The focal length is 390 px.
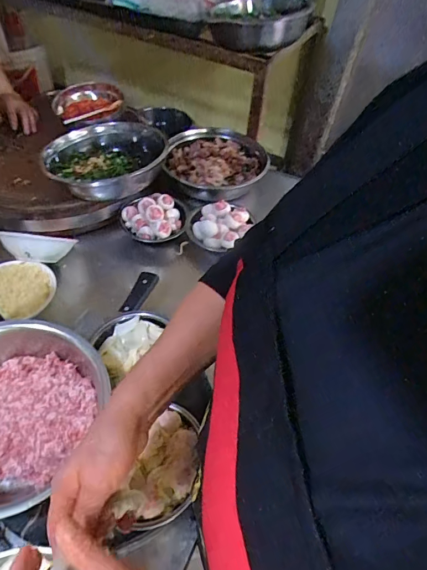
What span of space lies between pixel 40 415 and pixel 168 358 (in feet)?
0.74

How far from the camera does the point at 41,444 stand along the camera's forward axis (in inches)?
19.33

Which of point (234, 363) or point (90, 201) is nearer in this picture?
point (234, 363)

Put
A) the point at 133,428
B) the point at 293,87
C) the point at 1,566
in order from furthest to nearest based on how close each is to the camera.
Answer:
1. the point at 293,87
2. the point at 1,566
3. the point at 133,428

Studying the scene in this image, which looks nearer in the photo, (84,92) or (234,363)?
(234,363)

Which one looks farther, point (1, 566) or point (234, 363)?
point (1, 566)

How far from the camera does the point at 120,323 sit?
2.037 feet

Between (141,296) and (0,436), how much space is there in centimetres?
28.7

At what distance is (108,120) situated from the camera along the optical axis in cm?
94.6

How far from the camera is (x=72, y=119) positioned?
94.7 cm

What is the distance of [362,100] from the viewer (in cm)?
133.0

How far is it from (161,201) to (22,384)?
46.2 centimetres

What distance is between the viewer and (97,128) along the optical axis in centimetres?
90.1

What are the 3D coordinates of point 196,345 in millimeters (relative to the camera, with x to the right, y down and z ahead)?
(-18, 63, 407)

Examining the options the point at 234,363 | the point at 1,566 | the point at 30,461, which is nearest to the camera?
the point at 234,363

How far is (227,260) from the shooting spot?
0.44 metres

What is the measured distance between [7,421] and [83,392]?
0.10 m

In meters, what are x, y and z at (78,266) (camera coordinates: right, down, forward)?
(-0.272, -0.037, 0.797)

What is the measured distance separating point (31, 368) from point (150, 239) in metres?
0.36

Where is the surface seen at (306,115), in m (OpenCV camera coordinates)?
(0.308, -0.559, 1.305)

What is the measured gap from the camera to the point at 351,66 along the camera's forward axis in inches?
48.33

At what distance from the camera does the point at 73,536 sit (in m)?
0.30

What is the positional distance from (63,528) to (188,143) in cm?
90.3
